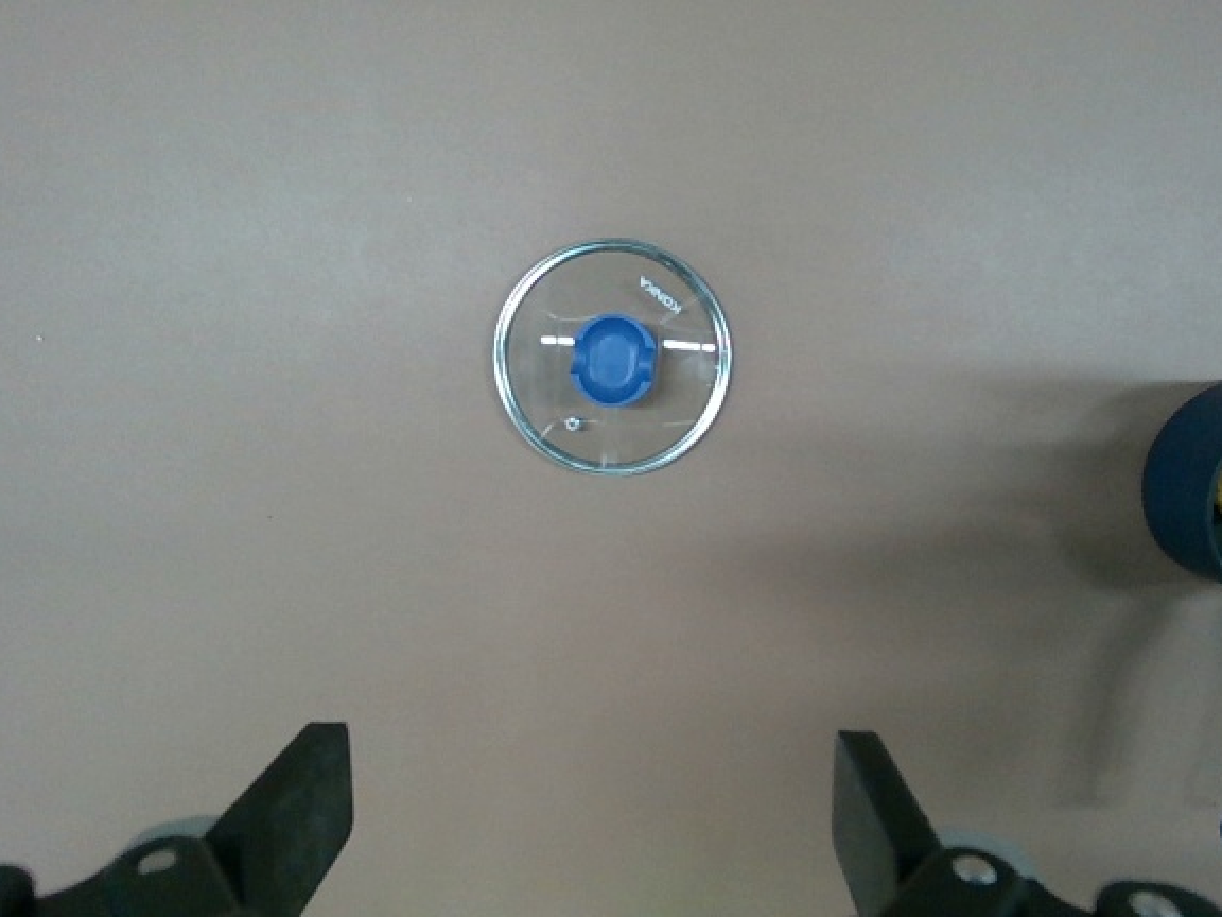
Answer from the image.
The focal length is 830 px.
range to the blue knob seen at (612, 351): 54.3 centimetres
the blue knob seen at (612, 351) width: 5.5 centimetres
